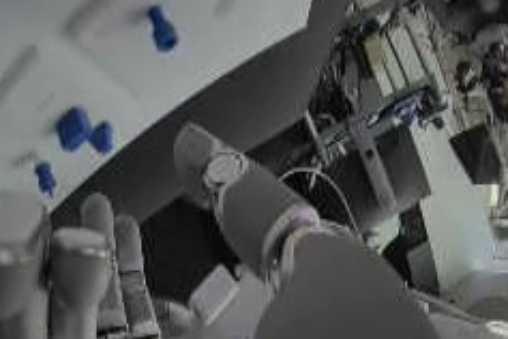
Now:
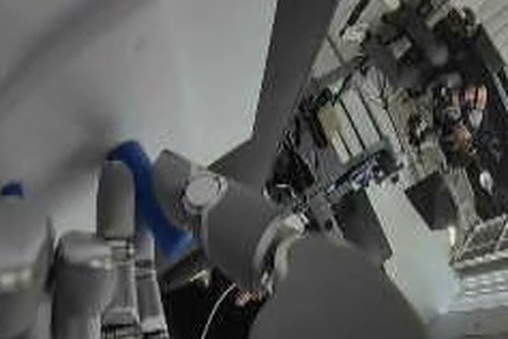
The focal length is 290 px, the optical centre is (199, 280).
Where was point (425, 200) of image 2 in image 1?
[468, 151]
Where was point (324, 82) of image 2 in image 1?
[371, 12]
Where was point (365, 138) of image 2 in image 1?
[410, 74]
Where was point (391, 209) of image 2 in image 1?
[433, 152]
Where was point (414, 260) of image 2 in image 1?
[453, 210]
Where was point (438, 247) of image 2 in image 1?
[478, 202]
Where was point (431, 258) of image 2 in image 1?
[470, 211]
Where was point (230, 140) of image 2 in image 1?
[292, 25]
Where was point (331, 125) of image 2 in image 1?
[376, 56]
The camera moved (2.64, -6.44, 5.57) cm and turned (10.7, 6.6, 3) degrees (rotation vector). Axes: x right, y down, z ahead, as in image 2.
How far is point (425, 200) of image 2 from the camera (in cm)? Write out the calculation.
Match in image 1: (468, 151)
Lens distortion: too large to triangulate
Depth by eye ≈ 234.2 cm
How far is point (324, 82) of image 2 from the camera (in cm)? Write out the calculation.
Match in image 1: (371, 12)
Lens distortion: too large to triangulate
Depth by eye ≈ 103.2 cm
